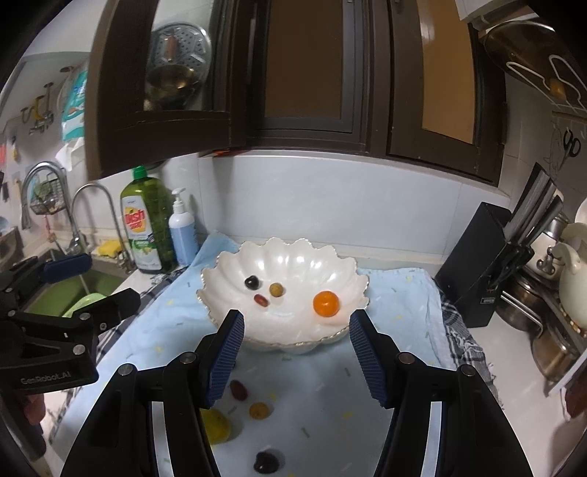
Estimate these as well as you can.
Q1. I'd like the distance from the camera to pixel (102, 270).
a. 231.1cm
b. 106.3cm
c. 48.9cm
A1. c

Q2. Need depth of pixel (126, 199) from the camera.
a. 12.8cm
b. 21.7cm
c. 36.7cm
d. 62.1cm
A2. c

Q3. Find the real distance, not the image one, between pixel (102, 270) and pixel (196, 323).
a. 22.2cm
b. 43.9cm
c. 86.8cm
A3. b

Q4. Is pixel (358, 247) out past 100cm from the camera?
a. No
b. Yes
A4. a

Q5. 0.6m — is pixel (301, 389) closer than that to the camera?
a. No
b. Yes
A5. b

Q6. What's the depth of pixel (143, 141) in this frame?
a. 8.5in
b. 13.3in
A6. a

